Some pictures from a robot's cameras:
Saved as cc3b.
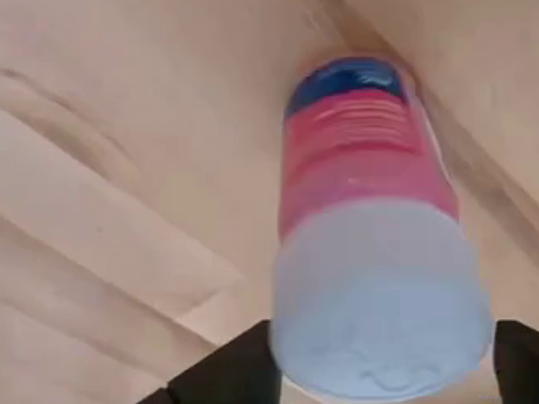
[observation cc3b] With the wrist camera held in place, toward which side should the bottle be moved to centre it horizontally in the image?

left

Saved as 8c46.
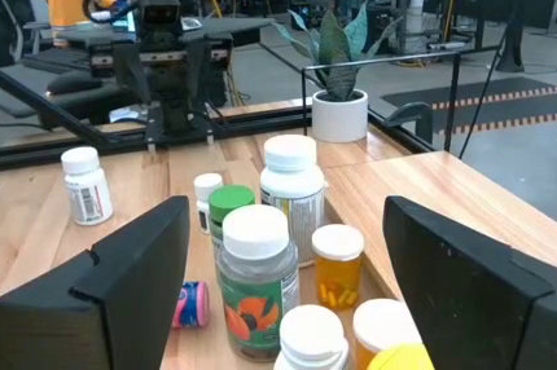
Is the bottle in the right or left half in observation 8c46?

left

